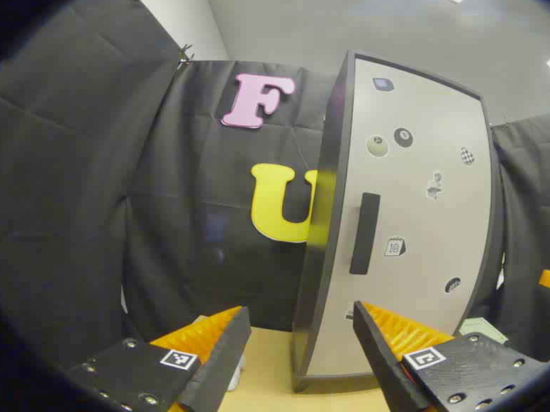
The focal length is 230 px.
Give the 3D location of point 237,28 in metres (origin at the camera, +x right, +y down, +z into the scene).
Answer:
(-0.477, -2.098, 1.657)

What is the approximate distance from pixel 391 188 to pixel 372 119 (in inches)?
5.91

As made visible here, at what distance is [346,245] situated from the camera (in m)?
0.360

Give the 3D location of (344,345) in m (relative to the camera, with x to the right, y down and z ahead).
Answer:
(0.130, 0.326, 0.361)

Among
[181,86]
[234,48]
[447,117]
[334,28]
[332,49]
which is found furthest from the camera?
[234,48]

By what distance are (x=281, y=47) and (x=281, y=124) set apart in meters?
1.823

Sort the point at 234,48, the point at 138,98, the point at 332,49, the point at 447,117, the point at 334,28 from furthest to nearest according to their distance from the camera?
the point at 234,48 → the point at 332,49 → the point at 334,28 → the point at 138,98 → the point at 447,117

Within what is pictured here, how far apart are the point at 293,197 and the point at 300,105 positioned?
18.68 inches

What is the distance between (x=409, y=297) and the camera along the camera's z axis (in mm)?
356

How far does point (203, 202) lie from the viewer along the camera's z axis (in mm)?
852

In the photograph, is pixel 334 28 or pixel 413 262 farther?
pixel 334 28

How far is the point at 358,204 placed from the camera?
1.182 ft

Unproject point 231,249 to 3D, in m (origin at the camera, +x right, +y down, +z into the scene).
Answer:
(-0.169, 0.190, 0.844)

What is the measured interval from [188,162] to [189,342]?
87.5 centimetres

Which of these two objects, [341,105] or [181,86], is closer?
[341,105]

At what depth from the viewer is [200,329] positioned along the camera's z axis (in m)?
0.113

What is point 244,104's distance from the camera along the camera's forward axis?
35.63 inches

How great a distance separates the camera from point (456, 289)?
34.9cm

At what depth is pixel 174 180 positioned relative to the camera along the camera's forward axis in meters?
0.843

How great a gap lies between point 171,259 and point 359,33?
87.90 inches

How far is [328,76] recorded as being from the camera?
3.059 feet

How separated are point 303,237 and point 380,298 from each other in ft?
1.604

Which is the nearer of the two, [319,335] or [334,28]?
[319,335]
